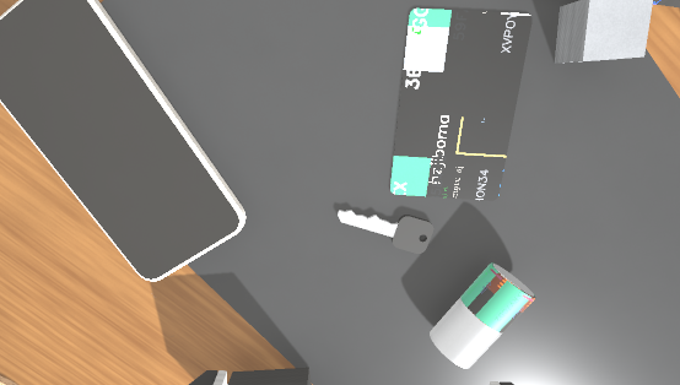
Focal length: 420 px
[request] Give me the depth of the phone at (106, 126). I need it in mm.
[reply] 200 millimetres
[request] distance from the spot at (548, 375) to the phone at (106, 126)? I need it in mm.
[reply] 272 millimetres
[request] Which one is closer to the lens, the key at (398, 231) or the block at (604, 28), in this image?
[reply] The block
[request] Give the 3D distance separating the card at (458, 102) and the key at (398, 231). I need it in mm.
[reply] 69 millimetres
